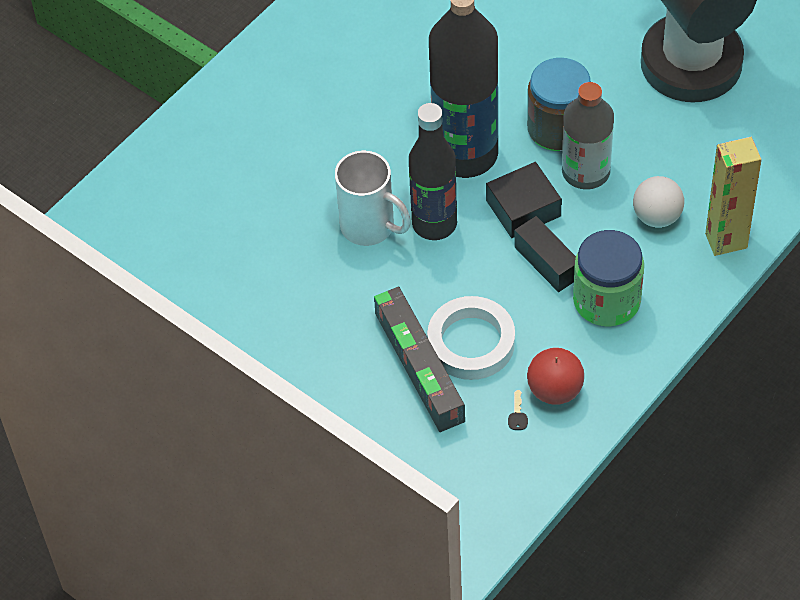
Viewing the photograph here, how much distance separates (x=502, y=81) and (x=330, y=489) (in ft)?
2.607

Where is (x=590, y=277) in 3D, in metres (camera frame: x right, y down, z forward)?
(0.236, -0.028, 2.777)

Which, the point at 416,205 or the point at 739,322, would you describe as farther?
the point at 739,322

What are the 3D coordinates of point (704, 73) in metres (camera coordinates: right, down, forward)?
(0.412, -0.307, 3.032)

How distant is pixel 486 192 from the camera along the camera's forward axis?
2952 millimetres

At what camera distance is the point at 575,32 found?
312.6 cm

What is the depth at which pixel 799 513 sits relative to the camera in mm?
3682

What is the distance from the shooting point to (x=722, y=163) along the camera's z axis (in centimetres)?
276.2

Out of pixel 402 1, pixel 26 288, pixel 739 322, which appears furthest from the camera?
pixel 739 322

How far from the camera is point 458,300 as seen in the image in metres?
2.855

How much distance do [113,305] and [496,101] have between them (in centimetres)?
62.3

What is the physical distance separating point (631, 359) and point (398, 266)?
33.0 centimetres

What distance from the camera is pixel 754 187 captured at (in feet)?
9.184

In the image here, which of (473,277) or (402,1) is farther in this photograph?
(402,1)

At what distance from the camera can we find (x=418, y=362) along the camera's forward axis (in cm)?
278.3

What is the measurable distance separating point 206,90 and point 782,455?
4.082 ft

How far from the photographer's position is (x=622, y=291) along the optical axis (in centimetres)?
278.4
